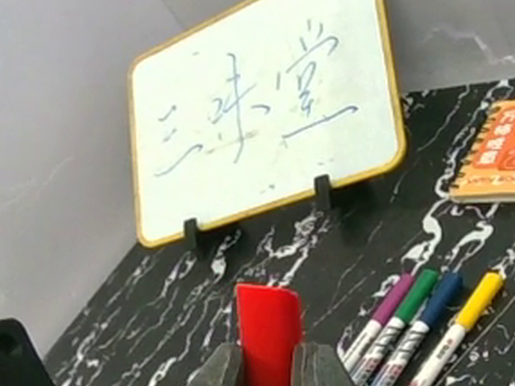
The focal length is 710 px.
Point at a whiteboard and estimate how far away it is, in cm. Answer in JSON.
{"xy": [270, 99], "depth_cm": 64.3}
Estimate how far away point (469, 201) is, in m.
0.52
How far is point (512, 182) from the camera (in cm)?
49.6
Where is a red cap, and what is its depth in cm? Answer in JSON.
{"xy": [266, 311], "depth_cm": 14.4}
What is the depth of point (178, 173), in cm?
69.3
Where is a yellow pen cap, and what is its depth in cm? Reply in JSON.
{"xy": [490, 284], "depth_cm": 44.1}
